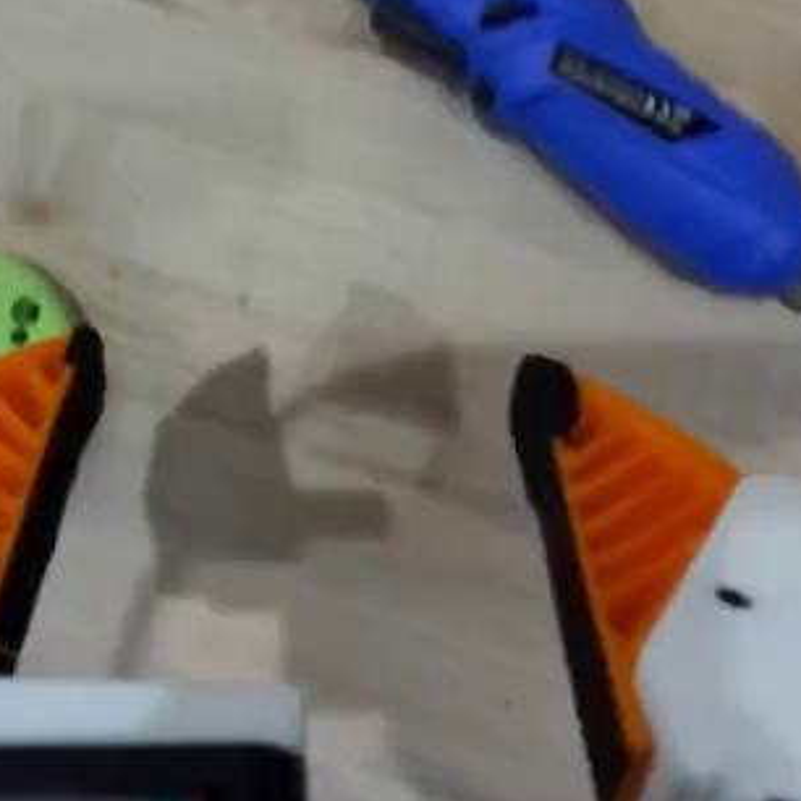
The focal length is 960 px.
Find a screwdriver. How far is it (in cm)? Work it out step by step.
Position in the image: (527, 35)
Endpoints: (529, 144), (633, 13)
Span in the image = √((633 - 529)² + (144 - 13)²) = 167 px
Physical span ≈ 4.8 cm
Distance from the camera = focal length · physical span / span in the image = 960 · 4.8 / 167 = 27.6 cm
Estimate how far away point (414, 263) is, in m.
0.316
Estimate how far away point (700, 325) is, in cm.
30.5
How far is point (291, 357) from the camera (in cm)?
31.7
